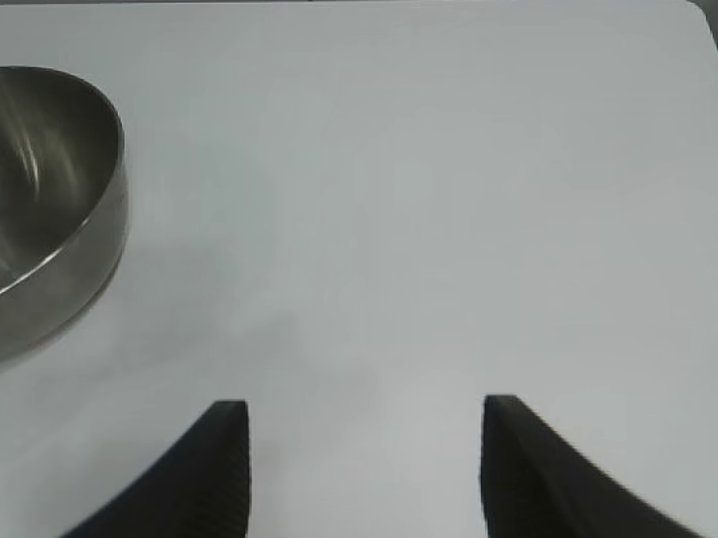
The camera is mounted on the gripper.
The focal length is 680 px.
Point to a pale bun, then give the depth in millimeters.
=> I can't spot any pale bun.
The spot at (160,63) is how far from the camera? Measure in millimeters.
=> 564 millimeters
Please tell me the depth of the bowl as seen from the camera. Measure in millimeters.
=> 439 millimeters
